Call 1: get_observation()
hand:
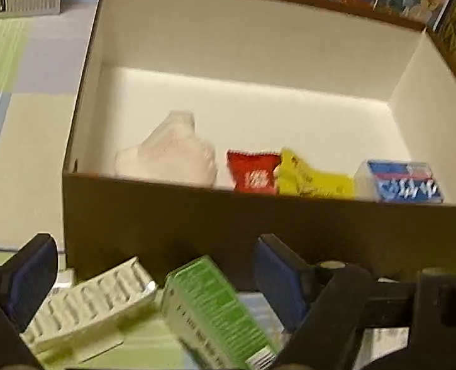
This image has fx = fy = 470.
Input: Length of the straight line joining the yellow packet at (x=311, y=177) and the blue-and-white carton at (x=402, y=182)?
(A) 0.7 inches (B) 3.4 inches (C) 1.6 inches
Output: B
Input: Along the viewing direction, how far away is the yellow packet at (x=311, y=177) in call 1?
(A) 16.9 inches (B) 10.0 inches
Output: A
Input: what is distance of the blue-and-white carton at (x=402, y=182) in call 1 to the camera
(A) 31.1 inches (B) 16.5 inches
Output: B
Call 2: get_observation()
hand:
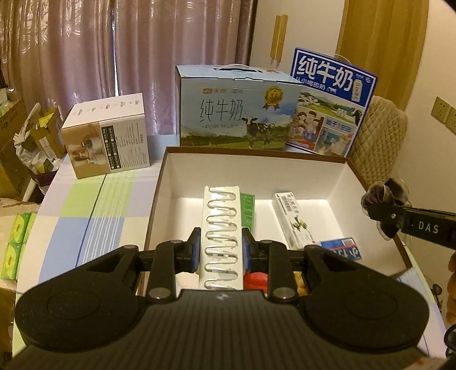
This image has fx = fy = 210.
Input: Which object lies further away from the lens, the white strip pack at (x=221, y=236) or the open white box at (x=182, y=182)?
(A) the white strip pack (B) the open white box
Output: B
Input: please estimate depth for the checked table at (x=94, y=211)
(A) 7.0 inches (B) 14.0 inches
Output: B
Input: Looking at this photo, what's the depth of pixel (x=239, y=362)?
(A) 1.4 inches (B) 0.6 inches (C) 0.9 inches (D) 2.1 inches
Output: A
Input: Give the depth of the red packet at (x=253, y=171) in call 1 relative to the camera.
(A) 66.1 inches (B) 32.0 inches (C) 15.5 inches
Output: C
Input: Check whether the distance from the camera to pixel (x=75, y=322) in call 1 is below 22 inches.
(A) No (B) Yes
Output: B
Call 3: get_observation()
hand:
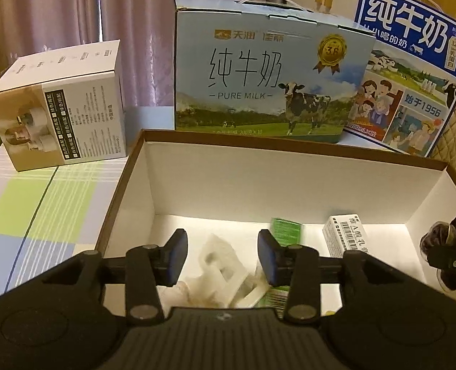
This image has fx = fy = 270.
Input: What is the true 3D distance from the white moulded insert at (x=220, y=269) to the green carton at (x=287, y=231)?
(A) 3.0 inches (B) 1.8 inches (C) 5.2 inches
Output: A
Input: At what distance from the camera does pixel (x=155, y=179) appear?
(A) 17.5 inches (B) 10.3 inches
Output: B
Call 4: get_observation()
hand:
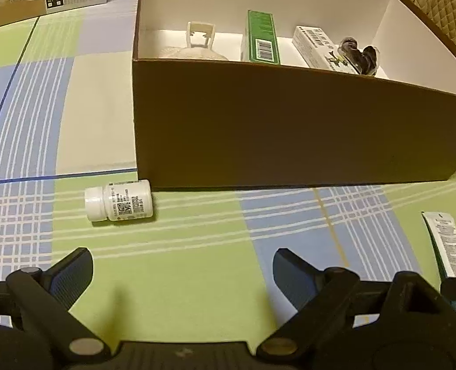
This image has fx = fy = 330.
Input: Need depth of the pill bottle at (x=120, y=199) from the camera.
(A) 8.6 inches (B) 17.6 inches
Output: A
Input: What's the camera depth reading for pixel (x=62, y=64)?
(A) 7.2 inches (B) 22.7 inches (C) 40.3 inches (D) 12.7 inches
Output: D
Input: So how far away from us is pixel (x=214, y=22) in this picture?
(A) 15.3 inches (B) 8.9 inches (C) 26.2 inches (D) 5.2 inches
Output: A
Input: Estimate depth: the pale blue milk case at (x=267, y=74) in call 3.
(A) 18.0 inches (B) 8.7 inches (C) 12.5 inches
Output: C
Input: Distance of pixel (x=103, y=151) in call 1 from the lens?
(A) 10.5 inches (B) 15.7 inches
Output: B
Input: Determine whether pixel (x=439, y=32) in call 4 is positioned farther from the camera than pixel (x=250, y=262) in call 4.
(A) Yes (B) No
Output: A
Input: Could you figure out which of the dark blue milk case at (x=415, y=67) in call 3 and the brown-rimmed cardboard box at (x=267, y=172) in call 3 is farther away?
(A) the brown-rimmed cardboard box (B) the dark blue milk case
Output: B
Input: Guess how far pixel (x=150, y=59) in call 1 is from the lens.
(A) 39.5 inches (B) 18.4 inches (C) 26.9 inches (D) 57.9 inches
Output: B
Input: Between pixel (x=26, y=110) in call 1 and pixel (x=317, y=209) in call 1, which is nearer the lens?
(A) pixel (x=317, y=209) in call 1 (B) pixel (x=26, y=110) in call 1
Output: A
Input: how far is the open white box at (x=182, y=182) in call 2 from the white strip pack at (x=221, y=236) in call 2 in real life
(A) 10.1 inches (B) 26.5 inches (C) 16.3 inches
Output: A
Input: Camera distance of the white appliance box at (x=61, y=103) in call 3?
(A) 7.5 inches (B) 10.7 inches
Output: B
